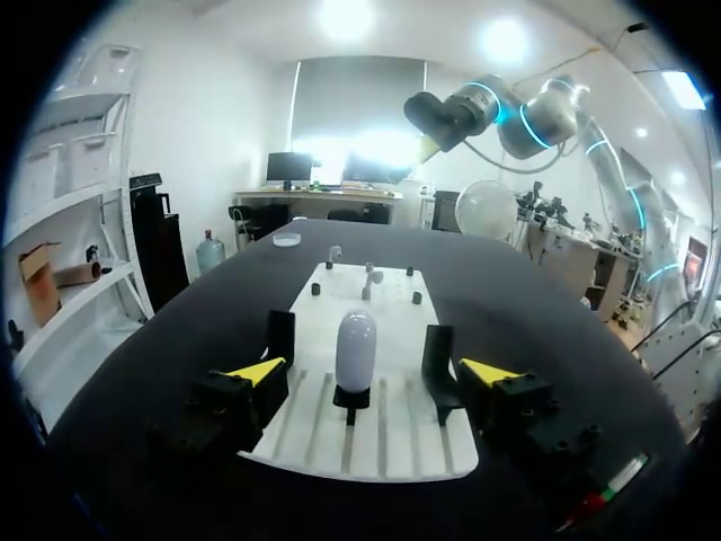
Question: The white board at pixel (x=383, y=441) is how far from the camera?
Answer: It's 4.6 inches away.

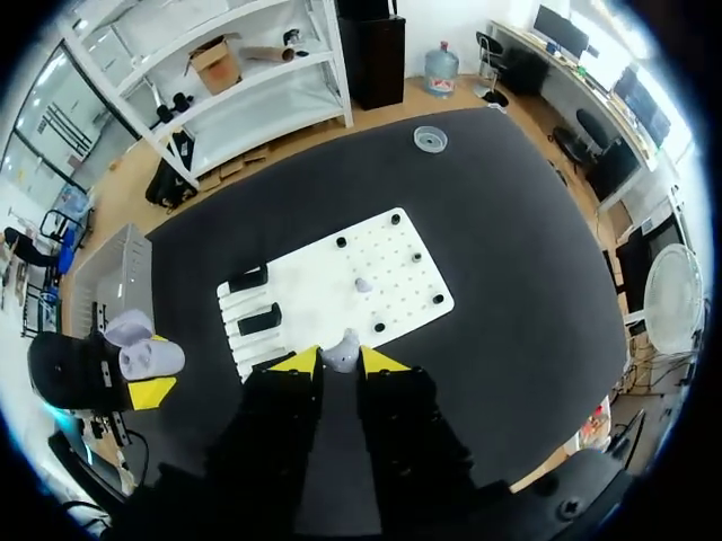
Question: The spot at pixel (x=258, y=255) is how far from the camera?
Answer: It's 13.2 inches away.

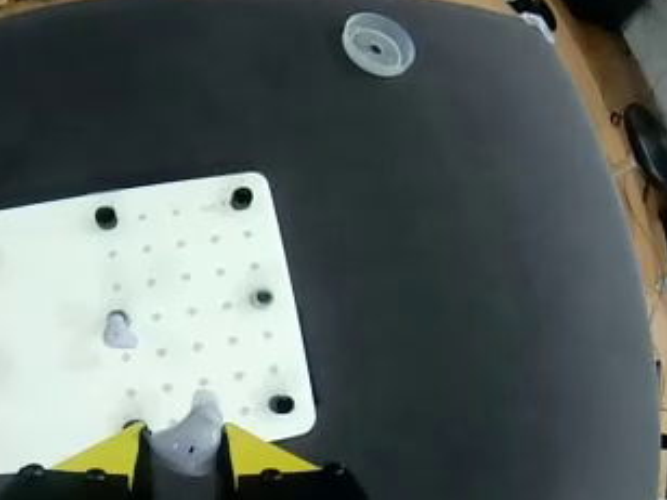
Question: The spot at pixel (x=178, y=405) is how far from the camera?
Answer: It's 8.9 inches away.

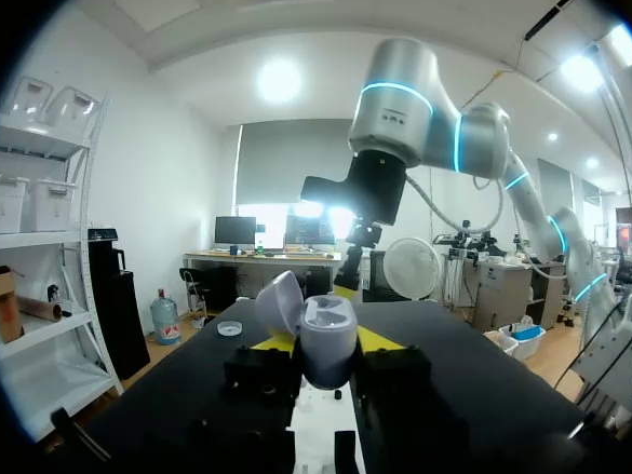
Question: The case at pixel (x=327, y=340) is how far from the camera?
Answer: It's 3.5 inches away.

